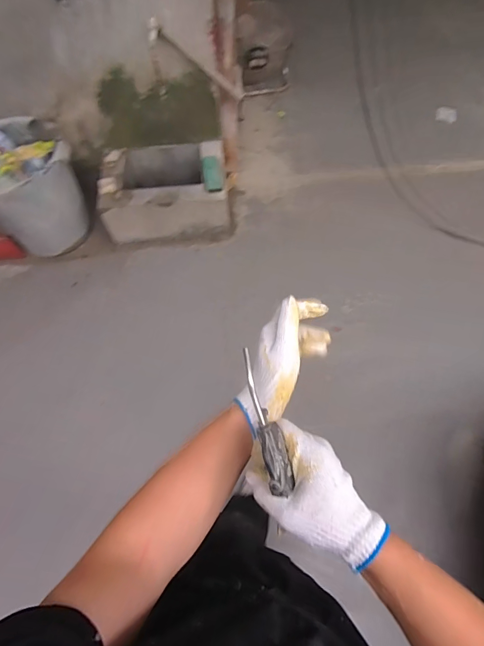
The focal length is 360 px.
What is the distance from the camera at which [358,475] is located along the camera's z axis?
144.4 cm

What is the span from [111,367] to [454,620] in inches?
64.56

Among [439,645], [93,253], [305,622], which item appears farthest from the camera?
[93,253]

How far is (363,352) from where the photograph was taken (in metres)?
1.588

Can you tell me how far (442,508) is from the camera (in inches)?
49.80

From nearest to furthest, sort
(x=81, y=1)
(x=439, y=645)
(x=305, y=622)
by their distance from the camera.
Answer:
1. (x=439, y=645)
2. (x=305, y=622)
3. (x=81, y=1)

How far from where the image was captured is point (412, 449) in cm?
139.7

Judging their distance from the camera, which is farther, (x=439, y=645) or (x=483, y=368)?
(x=483, y=368)

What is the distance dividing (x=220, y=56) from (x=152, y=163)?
1.908ft

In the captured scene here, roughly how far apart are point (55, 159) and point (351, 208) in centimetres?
144.1

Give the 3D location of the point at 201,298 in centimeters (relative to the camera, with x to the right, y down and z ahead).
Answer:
(-20.8, -12.2, 181.8)

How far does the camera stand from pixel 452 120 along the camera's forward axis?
2.066 meters

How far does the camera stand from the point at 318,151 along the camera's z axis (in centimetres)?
204.1

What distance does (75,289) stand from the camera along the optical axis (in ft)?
5.699

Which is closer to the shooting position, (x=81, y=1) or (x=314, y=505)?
(x=314, y=505)

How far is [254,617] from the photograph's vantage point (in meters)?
0.321

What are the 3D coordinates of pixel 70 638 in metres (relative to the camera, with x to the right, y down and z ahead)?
(-0.113, 0.208, 0.235)

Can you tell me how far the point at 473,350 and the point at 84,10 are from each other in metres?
1.939

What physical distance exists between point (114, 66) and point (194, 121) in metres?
0.372

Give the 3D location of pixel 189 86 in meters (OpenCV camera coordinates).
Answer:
(-0.219, -0.990, 1.497)

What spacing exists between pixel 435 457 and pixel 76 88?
6.737ft

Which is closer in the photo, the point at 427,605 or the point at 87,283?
the point at 427,605

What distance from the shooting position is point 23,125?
1565 mm
